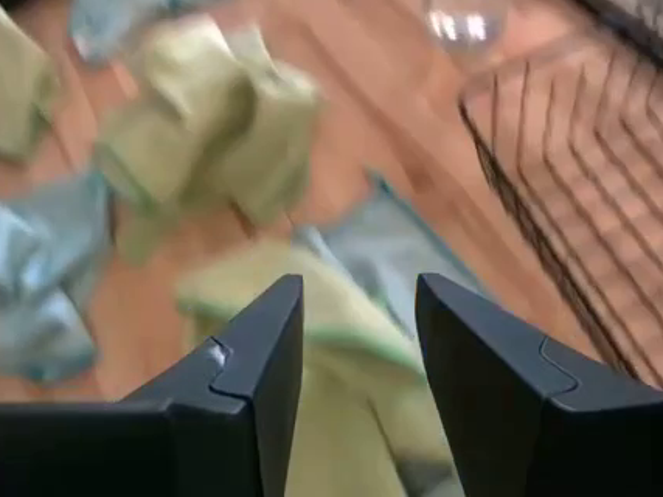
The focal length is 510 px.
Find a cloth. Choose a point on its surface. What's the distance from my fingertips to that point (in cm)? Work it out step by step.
Where the fingertips would meet: pixel (374, 300), depth: about 10.9 cm
Cloth: pixel (8, 281), depth: about 43.9 cm
Ahead = object depth - fingertip depth = 43.9 - 10.9 = 33.0 cm
Right of the fingertips: about -28.9 cm
Down from the fingertips: about 4.1 cm
Straight-line distance = sqrt(ahead^2 + right^2 + down^2) = sqrt(33.0^2 + (-28.9)^2 + 4.1^2) = 44.1 cm
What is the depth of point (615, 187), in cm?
42.2
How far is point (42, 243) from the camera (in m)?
0.455
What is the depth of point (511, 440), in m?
0.068
